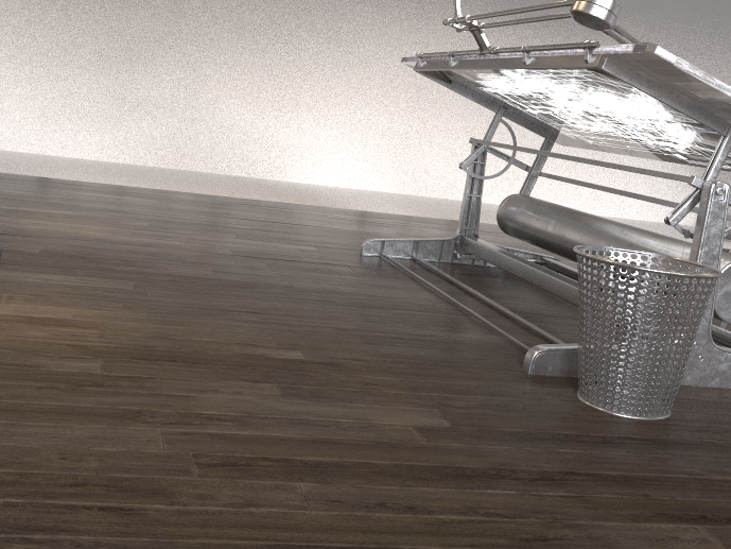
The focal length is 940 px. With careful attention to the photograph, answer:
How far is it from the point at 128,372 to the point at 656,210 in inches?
276

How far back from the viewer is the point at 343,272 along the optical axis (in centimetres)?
377

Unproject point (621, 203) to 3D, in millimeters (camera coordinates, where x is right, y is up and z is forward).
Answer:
(2205, 624, 8298)

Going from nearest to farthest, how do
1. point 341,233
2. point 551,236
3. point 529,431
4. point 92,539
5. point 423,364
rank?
point 92,539 → point 529,431 → point 423,364 → point 551,236 → point 341,233

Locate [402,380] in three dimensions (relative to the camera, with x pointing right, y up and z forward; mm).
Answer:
(90, -261, 2396)

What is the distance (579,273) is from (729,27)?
21.8 feet

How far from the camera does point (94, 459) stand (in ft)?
5.37

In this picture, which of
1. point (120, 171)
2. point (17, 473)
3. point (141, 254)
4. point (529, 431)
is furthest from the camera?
point (120, 171)

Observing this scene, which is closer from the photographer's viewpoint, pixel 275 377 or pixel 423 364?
pixel 275 377

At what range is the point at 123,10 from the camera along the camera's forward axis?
22.5 feet

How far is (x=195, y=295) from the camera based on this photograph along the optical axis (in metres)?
2.98

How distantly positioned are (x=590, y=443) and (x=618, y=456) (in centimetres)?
8

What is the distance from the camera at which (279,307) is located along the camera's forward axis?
118 inches

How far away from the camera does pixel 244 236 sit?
4.32 m

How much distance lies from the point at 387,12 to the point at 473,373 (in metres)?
5.39

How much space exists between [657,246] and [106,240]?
2063mm

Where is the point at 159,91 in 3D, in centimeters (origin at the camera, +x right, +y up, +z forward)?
(-159, 140, 706)

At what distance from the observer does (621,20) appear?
795cm

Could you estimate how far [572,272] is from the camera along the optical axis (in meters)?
4.14

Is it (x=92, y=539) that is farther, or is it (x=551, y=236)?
(x=551, y=236)

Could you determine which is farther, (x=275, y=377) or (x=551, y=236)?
(x=551, y=236)

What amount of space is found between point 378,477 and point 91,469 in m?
0.51

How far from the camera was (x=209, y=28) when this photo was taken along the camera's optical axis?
7.06 metres
